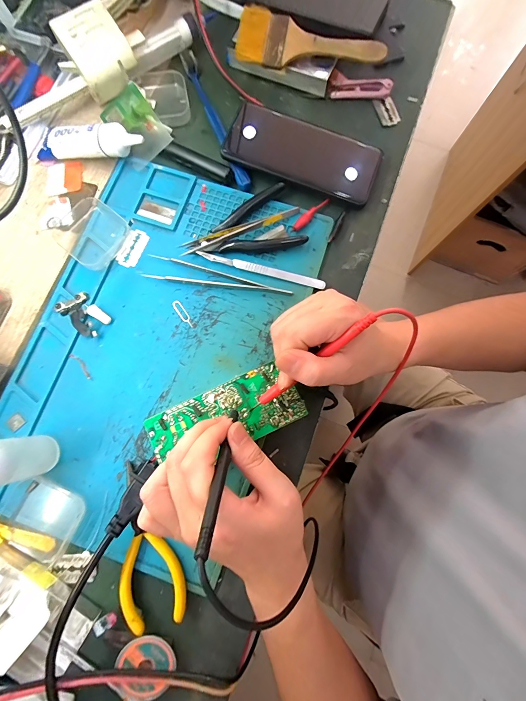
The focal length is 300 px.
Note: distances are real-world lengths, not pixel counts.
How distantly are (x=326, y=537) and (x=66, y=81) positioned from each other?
69.5 cm

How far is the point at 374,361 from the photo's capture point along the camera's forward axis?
0.25m

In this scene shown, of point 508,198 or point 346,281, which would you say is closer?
point 346,281

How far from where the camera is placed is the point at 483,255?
3.335 ft

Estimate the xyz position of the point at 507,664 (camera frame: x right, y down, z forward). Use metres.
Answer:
(0.133, 0.170, 0.165)

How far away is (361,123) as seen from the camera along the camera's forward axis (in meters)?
0.35

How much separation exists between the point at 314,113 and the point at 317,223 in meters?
0.14

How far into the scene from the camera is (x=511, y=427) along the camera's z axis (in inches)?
10.12

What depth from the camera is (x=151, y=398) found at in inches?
11.54

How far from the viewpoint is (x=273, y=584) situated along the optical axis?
21.7 cm

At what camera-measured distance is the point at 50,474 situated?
0.905 ft

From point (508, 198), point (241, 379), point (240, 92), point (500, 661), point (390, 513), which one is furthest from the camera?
point (508, 198)

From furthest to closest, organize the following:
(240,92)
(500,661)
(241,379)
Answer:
(240,92)
(241,379)
(500,661)

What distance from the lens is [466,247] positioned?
1.02 m

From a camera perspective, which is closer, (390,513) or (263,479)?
(263,479)

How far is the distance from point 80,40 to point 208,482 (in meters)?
0.45

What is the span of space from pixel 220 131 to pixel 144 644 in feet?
1.64

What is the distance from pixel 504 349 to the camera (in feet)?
1.01

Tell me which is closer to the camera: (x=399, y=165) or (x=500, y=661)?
(x=500, y=661)

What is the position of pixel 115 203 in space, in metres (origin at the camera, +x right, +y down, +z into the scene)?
(-0.160, -0.160, 0.330)

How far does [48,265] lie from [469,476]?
1.505 feet

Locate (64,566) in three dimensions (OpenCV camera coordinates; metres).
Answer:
(-0.173, 0.188, 0.266)

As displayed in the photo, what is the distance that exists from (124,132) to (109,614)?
456mm
